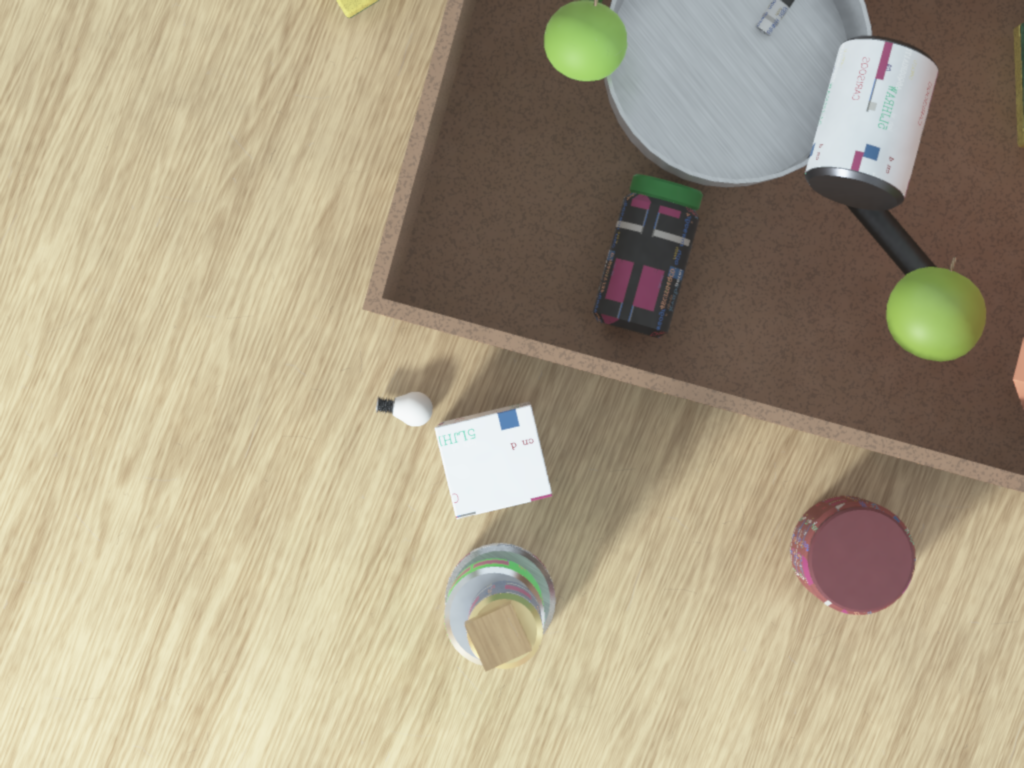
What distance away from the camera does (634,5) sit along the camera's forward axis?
257.3 centimetres

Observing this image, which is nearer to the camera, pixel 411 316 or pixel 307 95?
pixel 411 316

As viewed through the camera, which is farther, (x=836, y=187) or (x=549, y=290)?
(x=549, y=290)

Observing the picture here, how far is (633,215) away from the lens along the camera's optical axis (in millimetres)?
2526

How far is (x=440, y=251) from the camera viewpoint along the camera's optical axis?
2.579 m

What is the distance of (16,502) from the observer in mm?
2584

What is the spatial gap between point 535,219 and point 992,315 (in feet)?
1.191

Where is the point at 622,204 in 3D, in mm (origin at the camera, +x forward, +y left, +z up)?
(2545, -85, 138)

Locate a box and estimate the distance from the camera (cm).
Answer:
(493, 460), 239.5 cm

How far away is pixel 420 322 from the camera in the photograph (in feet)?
7.751

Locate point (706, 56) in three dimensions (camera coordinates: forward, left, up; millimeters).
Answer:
(2574, -151, 254)

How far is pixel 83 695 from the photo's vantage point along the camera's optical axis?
2585 millimetres

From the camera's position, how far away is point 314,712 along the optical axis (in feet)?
8.481

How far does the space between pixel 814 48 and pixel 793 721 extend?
52.4cm

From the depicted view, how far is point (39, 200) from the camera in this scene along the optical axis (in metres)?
2.582

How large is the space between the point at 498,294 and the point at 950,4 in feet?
1.369

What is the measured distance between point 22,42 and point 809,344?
2.151ft

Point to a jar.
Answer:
(648,256)

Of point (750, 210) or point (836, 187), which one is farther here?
point (750, 210)
